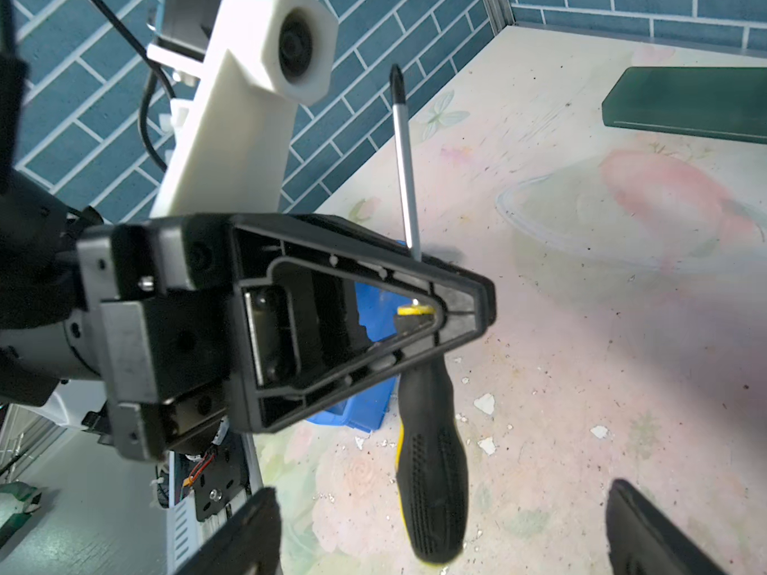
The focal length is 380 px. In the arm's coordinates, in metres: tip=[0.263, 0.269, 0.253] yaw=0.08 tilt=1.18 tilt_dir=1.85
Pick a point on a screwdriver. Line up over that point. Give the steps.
Screwdriver: at (437, 528)
Where the gripper would land: (582, 561)
Error right in the picture: about -0.020 m
Error up in the picture: about 0.000 m
Picture right, in the arm's axes = (cos(yaw), sin(yaw)) = (cos(0.08), sin(0.08)) = (0.997, 0.080)
Picture up, in the arm's axes = (-sin(yaw), cos(yaw)) = (-0.080, 0.997)
Move = error right * picture right + error up * picture up = -0.020 * (0.997, 0.080) + 0.000 * (-0.080, 0.997) = (-0.020, -0.002) m
New position = tip + move = (0.263, 0.269) + (-0.020, -0.002) = (0.243, 0.267) m
Distance to move = sqrt((-0.020)^2 + (-0.002)^2) = 0.02010 m
Lined up before the move (within 0.02 m)? 0.02010 >= 0.02, so no
